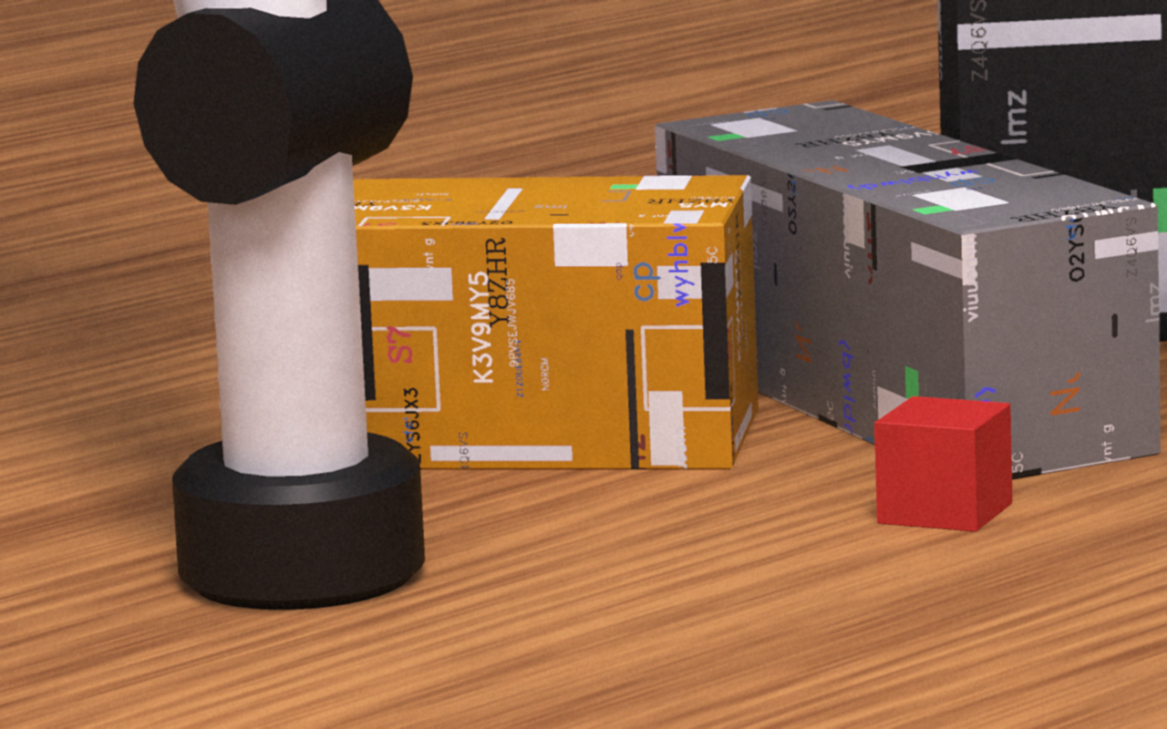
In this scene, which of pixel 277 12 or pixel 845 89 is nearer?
pixel 277 12

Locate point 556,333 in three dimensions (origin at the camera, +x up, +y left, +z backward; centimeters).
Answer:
(0.9, 0.8, -141.1)

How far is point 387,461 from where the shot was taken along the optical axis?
130.6 cm

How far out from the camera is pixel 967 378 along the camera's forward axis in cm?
137.6

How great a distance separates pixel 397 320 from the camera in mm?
1418

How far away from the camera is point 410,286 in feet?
4.641

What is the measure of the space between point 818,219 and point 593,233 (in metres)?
0.081

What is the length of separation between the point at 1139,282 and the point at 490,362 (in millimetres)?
193

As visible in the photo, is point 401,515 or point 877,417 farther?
point 877,417

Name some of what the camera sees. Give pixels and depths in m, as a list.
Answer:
- box (559, 320): 1.410 m

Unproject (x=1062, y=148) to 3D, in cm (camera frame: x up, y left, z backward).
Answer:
(7.0, -15.4, -152.7)

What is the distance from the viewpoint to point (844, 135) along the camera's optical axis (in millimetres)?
1510

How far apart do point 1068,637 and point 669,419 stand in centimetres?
20.7

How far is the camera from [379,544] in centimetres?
129.4

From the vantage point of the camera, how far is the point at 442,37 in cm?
215.2

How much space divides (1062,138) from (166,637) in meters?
0.395

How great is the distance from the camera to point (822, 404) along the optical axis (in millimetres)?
1460
